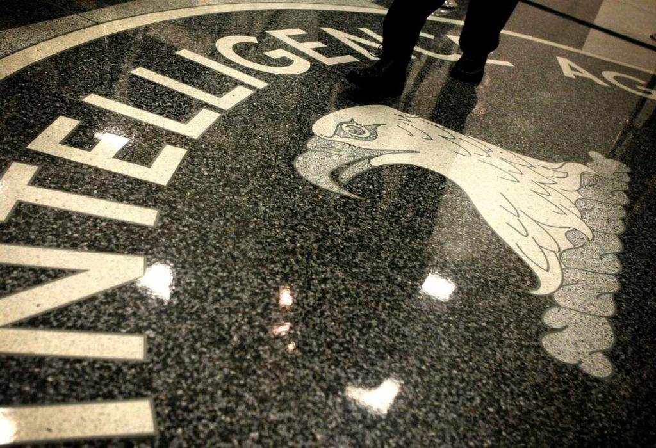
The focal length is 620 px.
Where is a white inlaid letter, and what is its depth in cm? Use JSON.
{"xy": [106, 153], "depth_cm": 198.0}
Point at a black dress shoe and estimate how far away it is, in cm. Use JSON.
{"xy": [380, 78], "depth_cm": 274.2}
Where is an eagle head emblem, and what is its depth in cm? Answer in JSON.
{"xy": [510, 204], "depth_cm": 221.8}
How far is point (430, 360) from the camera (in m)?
1.602
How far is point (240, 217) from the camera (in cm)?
186.4
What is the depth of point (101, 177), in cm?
188.1
